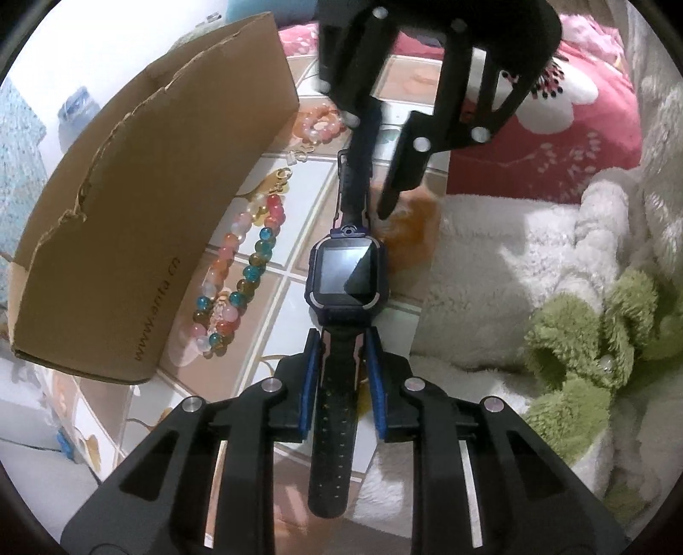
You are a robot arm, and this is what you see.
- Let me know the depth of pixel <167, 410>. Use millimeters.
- ~134 millimeters
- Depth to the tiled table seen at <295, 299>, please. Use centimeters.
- ~15.3 centimeters
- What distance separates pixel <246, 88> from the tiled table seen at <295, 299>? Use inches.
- ~6.5 inches
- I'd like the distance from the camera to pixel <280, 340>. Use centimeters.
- ~14.4 centimeters
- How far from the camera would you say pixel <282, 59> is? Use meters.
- ~0.177 meters
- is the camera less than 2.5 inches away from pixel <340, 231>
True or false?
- false
